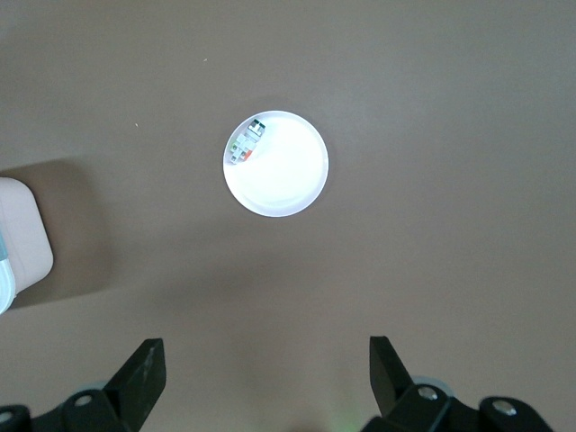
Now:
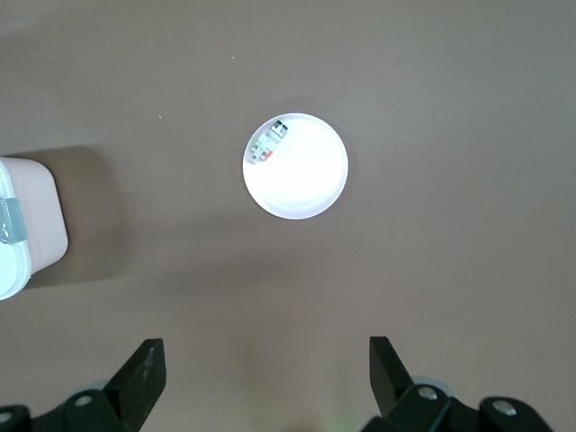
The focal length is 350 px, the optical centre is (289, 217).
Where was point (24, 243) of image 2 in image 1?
[6, 262]
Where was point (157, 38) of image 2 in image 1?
[127, 45]
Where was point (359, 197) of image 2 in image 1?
[342, 190]
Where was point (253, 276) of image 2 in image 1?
[243, 277]
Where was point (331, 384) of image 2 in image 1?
[330, 378]
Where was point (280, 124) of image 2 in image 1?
[257, 123]
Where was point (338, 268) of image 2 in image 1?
[327, 262]
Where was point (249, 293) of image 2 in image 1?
[240, 295]
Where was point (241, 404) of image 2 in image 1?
[242, 406]
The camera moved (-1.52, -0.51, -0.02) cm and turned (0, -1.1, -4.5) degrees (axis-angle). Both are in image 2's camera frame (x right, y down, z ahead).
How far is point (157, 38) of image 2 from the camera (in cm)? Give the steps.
Match in image 1: (127, 45)
Lens distortion: small
Without the rotation = (127, 45) rotated by (0, 1.1, 4.5) degrees = (149, 35)
Shift in x = 149 - 157 = -8 px, too small to triangulate
Depth by eye ≈ 60.0 cm
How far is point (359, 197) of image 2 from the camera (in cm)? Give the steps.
Match in image 1: (342, 190)
Lens distortion: small
Without the rotation = (342, 190) rotated by (0, 1.1, 4.5) degrees = (351, 194)
Shift in x = 351 - 359 = -8 px, too small to triangulate
Depth by eye ≈ 63.0 cm
